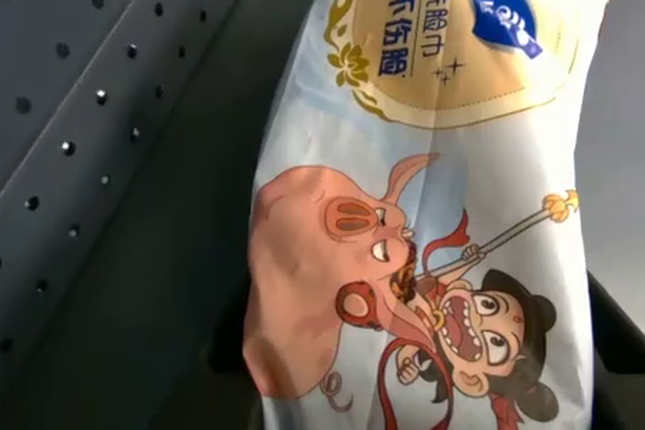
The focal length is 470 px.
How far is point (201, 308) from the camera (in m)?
0.199
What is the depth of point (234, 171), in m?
0.219
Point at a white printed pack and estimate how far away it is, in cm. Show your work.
Location: (419, 350)
Endpoints: (251, 230), (581, 243)
Apparent span = sqrt((581 - 251)**2 + (243 - 230)**2) = 330 px
Actual span ~ 7.0 cm
Distance = focal length * actual span / apparent span = 470 * 7.0 / 330 = 10.0 cm
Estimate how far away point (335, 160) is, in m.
0.110
